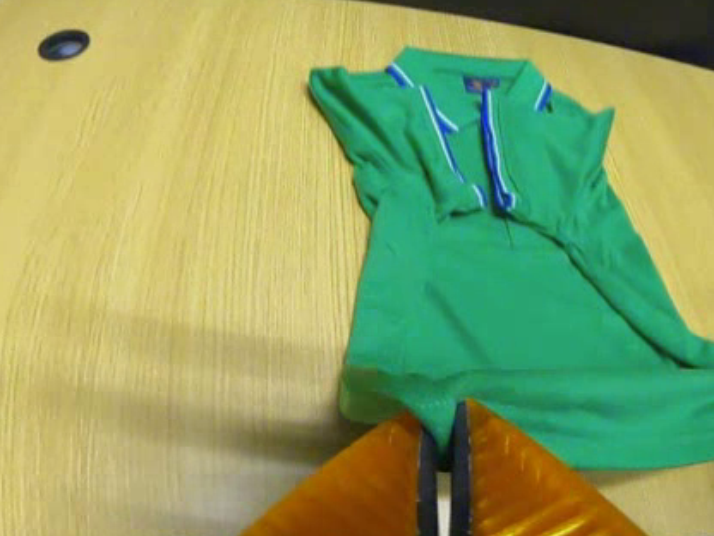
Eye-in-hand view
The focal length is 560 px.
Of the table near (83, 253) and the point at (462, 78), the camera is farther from the point at (462, 78).
